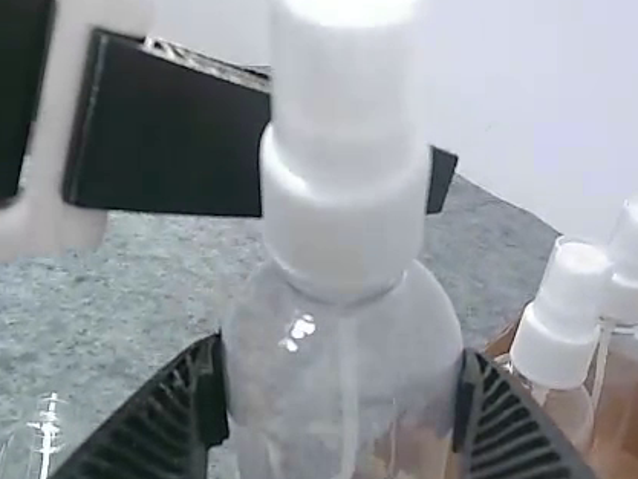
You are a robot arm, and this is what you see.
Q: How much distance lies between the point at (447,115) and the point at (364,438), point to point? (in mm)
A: about 501 millimeters
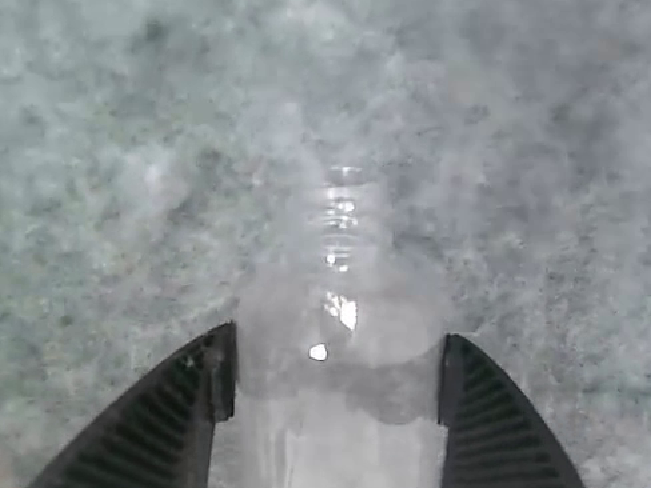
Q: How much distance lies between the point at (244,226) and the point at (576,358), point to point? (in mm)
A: about 97 millimeters
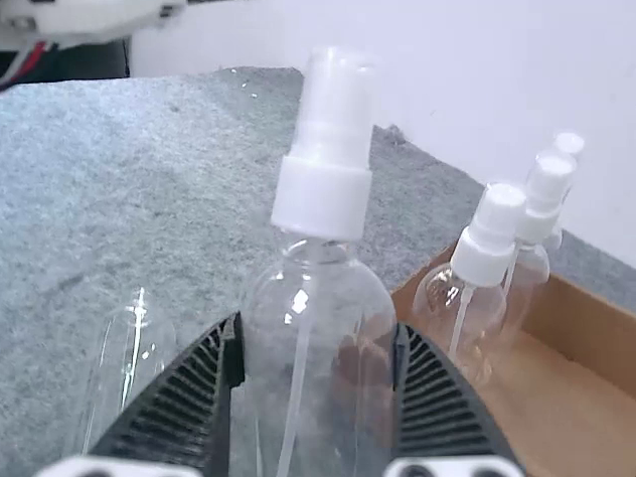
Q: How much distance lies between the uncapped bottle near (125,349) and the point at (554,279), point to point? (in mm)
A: about 273 millimeters
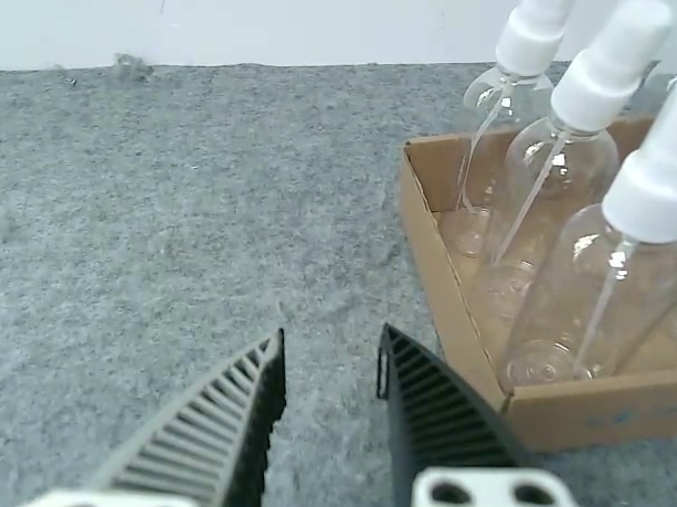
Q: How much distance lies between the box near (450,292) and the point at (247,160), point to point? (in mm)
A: about 189 millimeters
